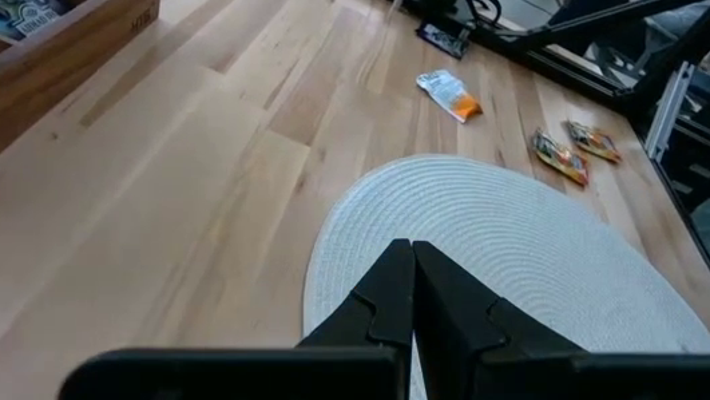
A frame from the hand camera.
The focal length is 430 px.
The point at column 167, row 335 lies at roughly 216 mm from the camera.
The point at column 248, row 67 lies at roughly 383 mm from the camera.
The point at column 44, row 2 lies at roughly 278 mm from the camera.
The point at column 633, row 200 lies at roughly 492 mm from the camera.
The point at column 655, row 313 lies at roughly 363 mm from the camera.
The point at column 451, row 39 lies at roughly 589 mm from the camera.
